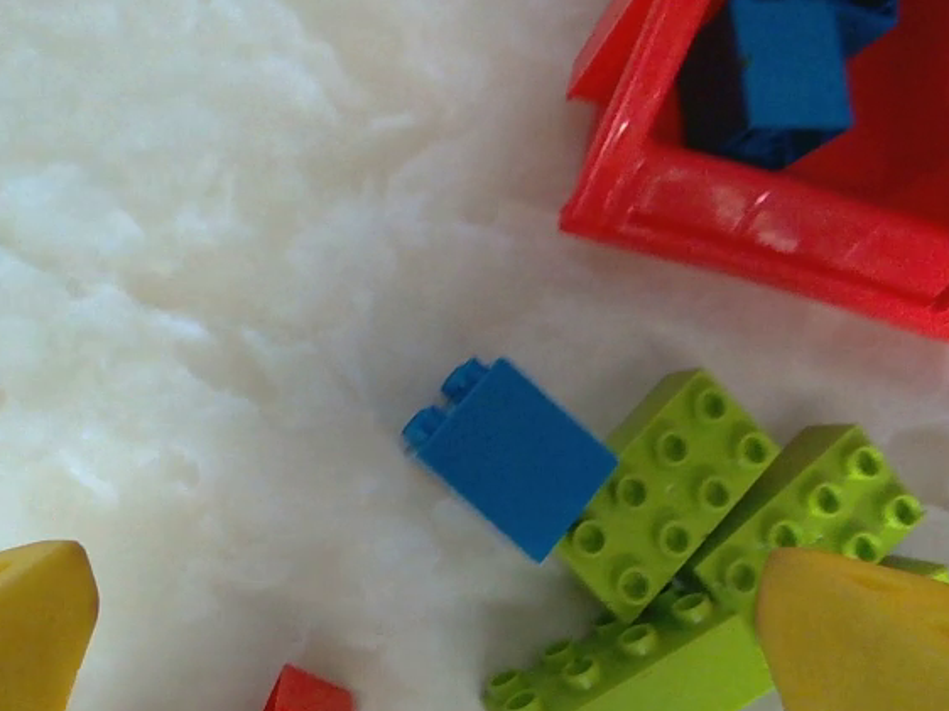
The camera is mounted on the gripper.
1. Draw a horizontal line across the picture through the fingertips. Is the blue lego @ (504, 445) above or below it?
Above
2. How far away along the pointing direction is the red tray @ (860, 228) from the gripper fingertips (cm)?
Roughly 9.3cm
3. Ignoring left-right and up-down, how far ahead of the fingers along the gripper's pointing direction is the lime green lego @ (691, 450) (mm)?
Roughly 75mm
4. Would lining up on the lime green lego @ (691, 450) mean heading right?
Yes
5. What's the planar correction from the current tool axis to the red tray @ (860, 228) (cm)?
11.0cm to the right / 2.3cm up
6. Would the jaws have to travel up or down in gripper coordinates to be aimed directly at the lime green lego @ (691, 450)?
Down
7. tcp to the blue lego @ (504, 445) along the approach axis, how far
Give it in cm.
Roughly 6.1cm
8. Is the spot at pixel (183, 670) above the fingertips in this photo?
No
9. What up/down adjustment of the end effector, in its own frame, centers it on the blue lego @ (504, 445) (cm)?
2.0cm down
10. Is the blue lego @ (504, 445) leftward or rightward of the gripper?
Right
